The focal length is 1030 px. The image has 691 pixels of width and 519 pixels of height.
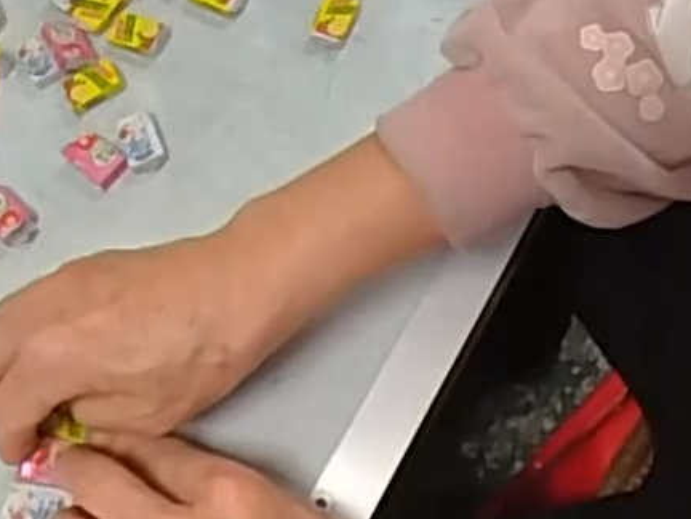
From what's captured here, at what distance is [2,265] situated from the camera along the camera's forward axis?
46.2 cm

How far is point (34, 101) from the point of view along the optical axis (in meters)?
0.489

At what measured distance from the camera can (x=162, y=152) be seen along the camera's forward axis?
1.544ft

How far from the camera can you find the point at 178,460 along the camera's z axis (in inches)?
15.35

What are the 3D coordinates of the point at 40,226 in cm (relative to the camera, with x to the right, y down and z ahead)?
(-13.7, -1.6, 46.8)

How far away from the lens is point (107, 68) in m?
0.487

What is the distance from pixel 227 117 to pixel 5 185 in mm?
105

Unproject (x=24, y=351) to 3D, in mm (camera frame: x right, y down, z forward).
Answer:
(-111, 31, 366)

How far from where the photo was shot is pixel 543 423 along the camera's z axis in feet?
3.412

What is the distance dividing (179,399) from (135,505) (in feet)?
0.126

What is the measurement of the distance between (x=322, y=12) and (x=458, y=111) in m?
0.153

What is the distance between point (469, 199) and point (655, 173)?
0.210ft

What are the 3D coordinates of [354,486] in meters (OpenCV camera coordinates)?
(0.004, 0.086, 0.412)

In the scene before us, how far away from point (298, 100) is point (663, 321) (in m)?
0.219

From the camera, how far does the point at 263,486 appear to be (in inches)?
14.54

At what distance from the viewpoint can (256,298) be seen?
1.198ft

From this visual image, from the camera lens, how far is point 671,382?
21.00 inches
